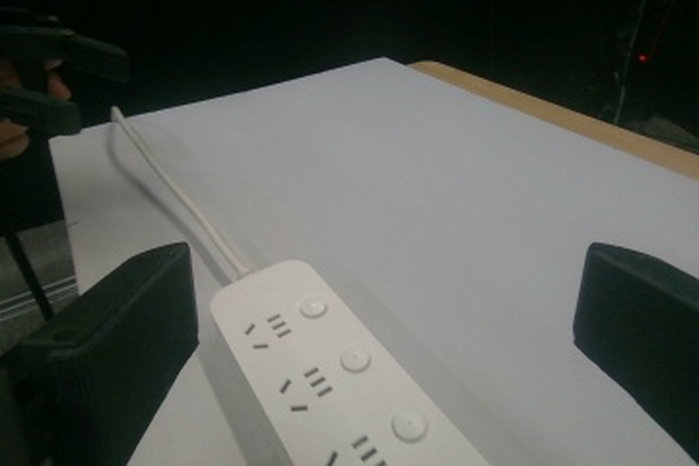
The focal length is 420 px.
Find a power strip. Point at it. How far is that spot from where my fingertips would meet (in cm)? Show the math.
Where the fingertips would meet: pixel (370, 257), depth ≈ 11.2 cm
Power strip: pixel (350, 412), depth ≈ 19.4 cm
Forward = object depth − fingertip depth = 19.4 − 11.2 = 8.2 cm
Right of the fingertips ≈ -0.3 cm
Down from the fingertips ≈ 7.6 cm
Distance = √(forward² + right² + down²) = √(8.2² + (-0.3)² + 7.6²) = 11.2 cm
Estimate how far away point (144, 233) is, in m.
0.35
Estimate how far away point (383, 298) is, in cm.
29.1
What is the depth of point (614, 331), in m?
0.08
